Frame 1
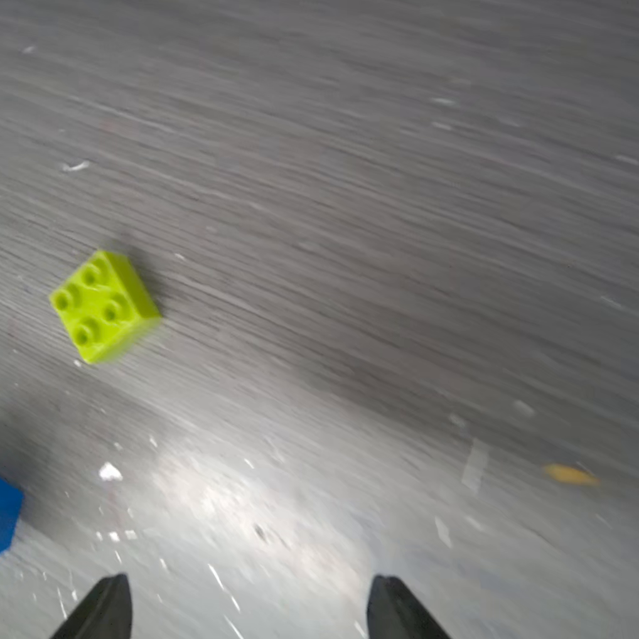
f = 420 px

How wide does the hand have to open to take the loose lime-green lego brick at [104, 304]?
3.7 centimeters
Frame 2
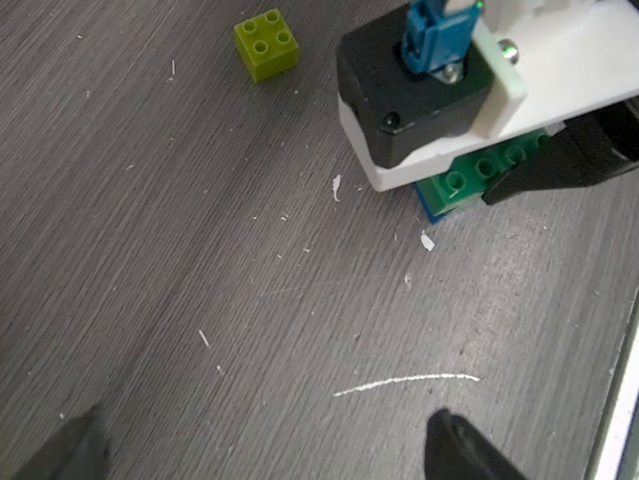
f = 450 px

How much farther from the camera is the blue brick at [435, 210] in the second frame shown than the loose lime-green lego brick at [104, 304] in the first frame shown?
5.5 centimeters
